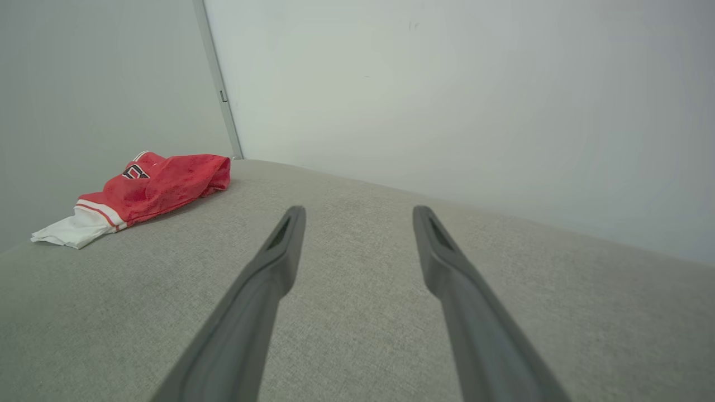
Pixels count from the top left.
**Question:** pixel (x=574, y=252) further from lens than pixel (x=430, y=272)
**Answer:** Yes.

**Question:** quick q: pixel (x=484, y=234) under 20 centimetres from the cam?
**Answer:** No.

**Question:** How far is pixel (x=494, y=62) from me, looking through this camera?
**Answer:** Approximately 46.1 centimetres.

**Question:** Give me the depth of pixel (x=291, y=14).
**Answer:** Approximately 64.9 centimetres.

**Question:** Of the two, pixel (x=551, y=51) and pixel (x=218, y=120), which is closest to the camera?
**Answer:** Pixel (x=551, y=51).

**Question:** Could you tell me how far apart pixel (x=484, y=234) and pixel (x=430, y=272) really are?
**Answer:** Approximately 27.4 centimetres.

